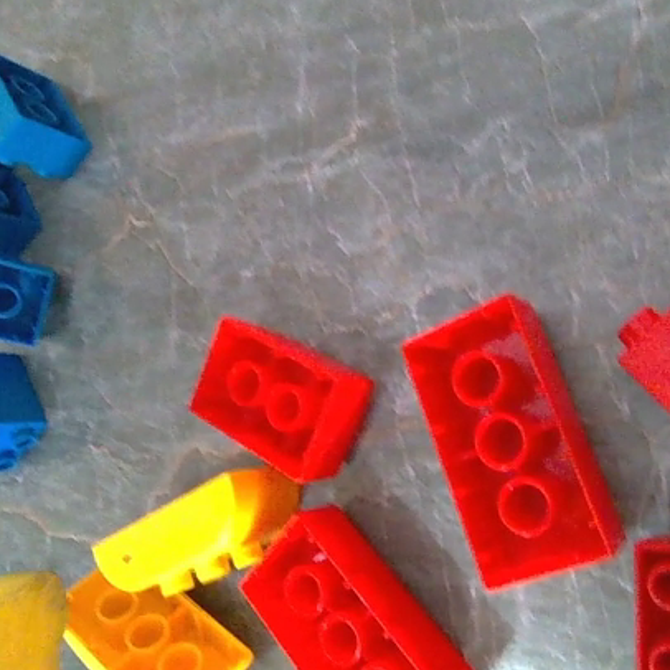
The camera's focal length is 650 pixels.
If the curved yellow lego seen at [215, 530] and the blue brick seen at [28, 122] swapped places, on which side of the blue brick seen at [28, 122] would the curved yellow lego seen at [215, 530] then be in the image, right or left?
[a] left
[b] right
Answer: [a] left
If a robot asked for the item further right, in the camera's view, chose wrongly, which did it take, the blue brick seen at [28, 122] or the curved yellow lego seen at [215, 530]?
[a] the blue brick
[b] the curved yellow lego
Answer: [a] the blue brick
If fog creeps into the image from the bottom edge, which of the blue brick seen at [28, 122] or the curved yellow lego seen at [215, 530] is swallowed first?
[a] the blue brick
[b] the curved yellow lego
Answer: [b] the curved yellow lego
